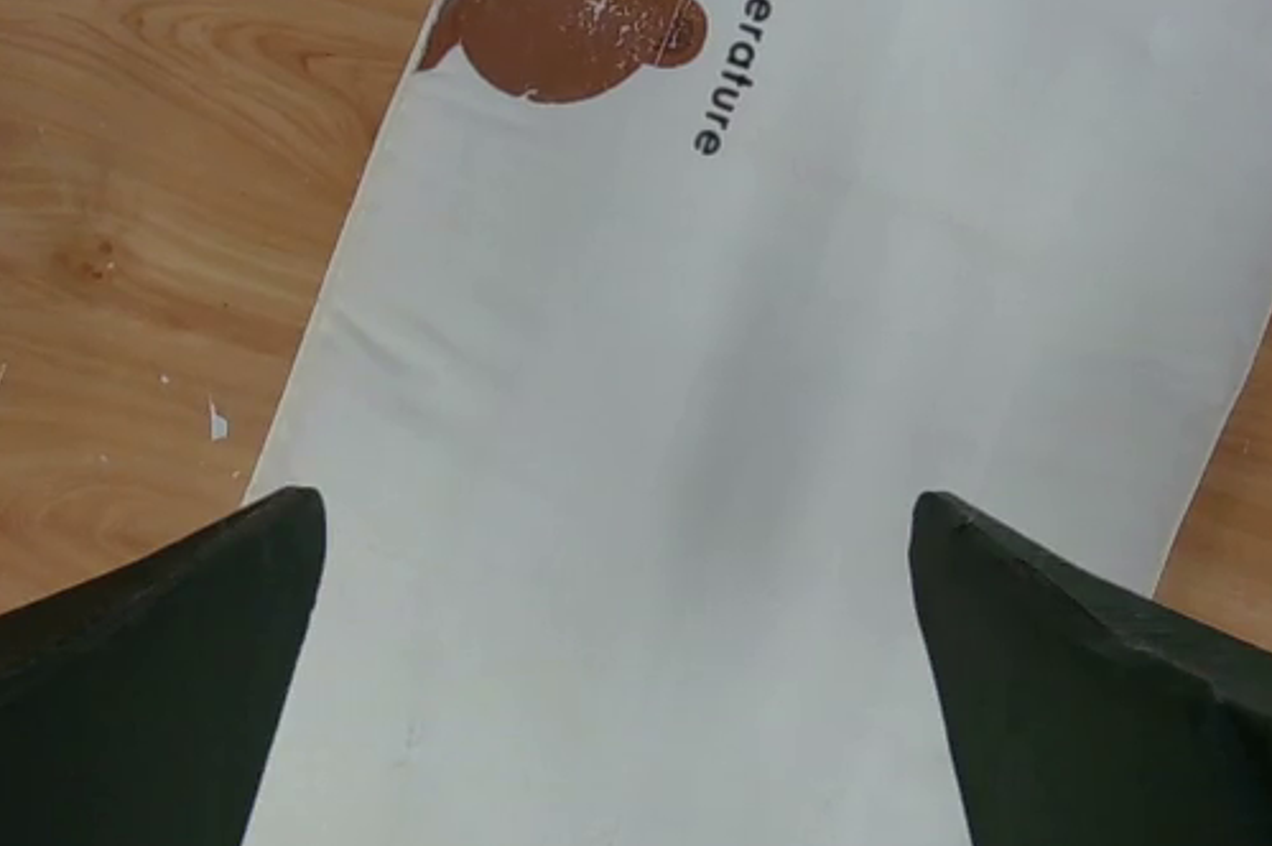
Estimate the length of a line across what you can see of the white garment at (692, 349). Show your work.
Actual span: about 27.9 cm
Edge pixels: (352, 217), (1171, 537)
Apparent span = sqrt((1171 - 352)^2 + (537 - 217)^2) = 879 px
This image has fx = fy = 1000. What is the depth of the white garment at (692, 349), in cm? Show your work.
Depth = focal length * actual span / apparent span = 1000 * 27.9 / 879 = 31.7 cm
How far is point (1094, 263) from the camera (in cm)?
29.6
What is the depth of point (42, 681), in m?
0.082
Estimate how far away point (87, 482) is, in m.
0.392
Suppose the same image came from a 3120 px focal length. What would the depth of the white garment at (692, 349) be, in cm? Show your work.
Depth = focal length * actual span / apparent span = 3120 * 27.9 / 879 = 99.0 cm
